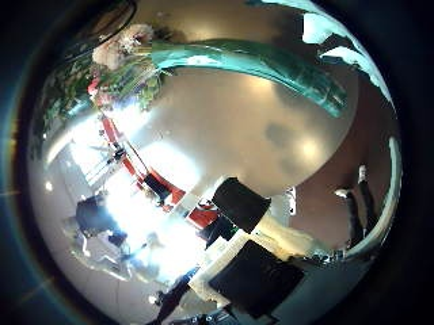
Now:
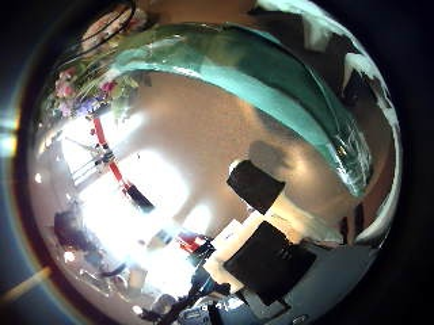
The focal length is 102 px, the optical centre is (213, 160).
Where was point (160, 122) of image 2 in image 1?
[183, 104]
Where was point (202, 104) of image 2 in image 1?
[211, 90]
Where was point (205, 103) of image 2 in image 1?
[212, 89]
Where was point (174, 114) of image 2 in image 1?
[193, 97]
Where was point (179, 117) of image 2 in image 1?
[197, 98]
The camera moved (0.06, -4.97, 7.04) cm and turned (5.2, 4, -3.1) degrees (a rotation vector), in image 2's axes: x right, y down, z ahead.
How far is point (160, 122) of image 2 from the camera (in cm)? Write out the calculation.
Same point in image 1: (183, 104)
Lens distortion: too large to triangulate
Estimated depth ~ 11.7 cm
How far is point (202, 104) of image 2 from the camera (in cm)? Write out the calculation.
Same point in image 1: (211, 90)
Lens distortion: too large to triangulate
Estimated depth ~ 8.2 cm
